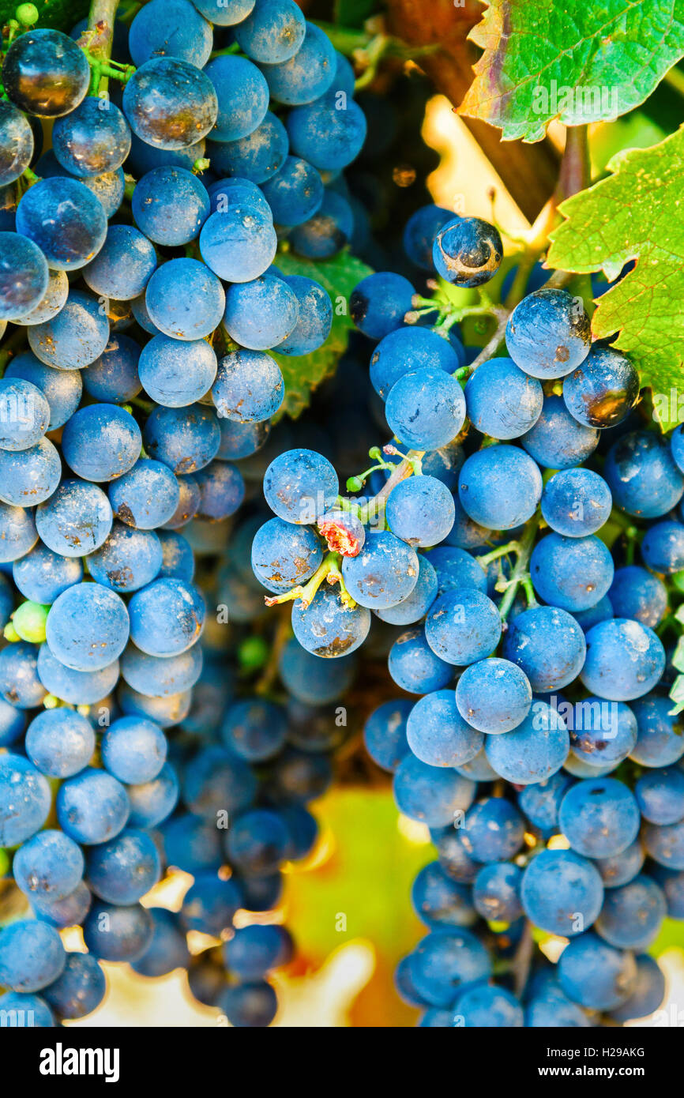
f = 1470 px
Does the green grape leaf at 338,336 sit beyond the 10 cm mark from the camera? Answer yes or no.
Yes.
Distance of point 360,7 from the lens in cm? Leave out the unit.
26.0
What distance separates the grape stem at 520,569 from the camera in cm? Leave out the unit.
23.0
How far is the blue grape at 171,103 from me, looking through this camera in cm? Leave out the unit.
20.2
